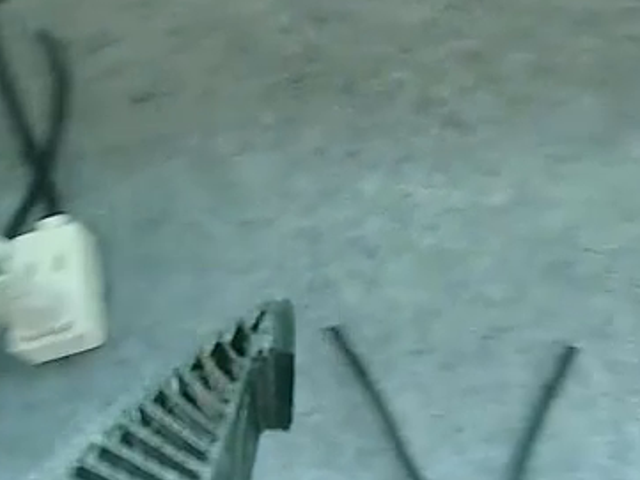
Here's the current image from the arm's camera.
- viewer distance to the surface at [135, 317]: 33.9 cm
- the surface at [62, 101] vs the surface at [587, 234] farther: the surface at [62, 101]
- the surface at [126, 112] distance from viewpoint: 37.6 cm
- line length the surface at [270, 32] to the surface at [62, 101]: 10.3 cm
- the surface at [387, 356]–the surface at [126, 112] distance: 16.8 cm
